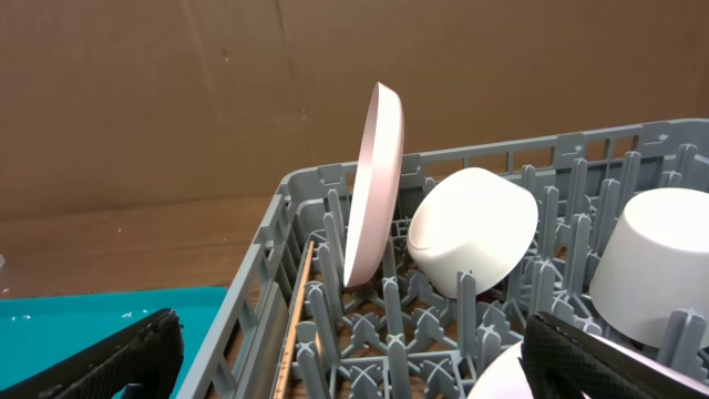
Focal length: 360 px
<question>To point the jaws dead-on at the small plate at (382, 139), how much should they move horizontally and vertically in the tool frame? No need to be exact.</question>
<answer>2 centimeters right, 1 centimeter up</answer>
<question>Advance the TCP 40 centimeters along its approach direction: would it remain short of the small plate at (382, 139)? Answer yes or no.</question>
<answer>No</answer>
